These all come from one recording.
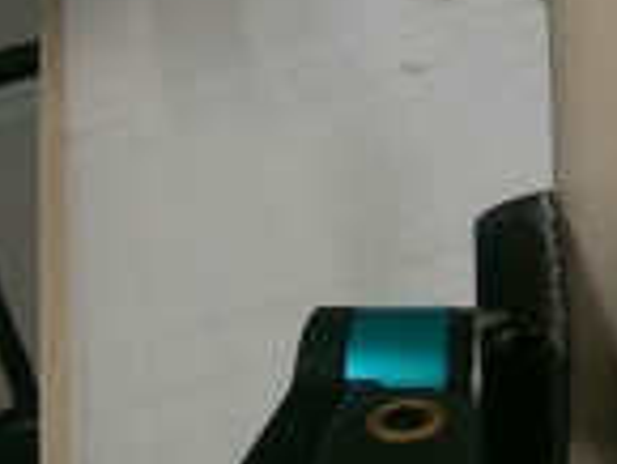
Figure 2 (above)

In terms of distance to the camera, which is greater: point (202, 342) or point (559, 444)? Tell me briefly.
Point (202, 342) is the more distant one.
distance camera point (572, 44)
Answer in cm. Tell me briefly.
It's about 9.3 cm away.
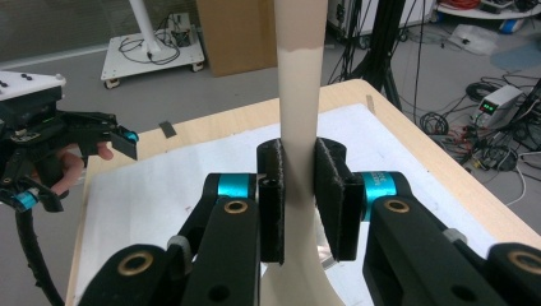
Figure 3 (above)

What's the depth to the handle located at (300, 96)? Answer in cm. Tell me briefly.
Maybe 9.3 cm.
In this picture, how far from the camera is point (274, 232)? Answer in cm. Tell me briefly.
Approximately 7.9 cm.
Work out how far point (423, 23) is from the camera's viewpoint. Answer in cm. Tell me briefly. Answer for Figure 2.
It's about 40.2 cm away.
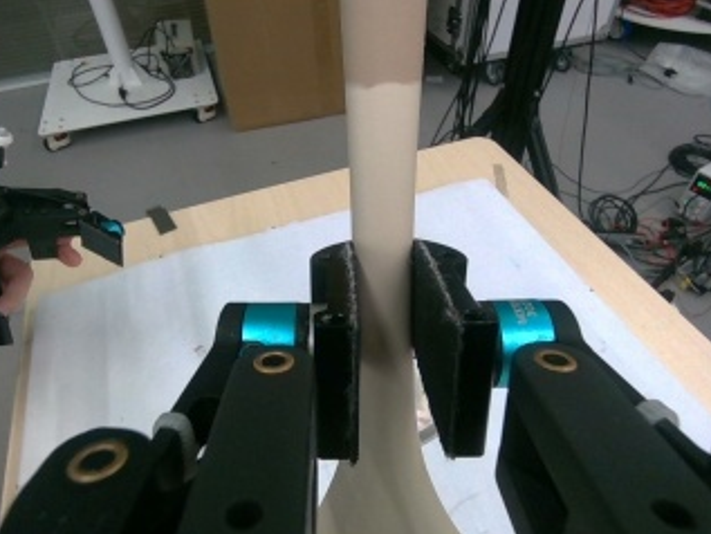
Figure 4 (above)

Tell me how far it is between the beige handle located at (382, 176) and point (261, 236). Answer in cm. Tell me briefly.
It comes to 44.5 cm.
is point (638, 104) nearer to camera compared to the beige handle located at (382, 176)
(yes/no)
no
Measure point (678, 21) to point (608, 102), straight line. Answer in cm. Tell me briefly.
62.0 cm or so.
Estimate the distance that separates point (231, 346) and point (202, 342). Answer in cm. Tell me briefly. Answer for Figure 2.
I get 1.1 cm.
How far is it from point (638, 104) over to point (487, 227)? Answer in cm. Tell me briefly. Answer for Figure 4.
Just about 189.5 cm.
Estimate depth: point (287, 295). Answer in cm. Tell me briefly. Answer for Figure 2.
I'd say 32.7 cm.
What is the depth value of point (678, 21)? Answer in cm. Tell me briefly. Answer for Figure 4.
222.9 cm from the camera.
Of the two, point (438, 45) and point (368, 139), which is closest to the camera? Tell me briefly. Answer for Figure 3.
That's point (368, 139).
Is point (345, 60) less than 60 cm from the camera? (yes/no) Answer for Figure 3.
no
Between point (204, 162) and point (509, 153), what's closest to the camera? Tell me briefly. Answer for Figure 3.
Point (204, 162), it seems.
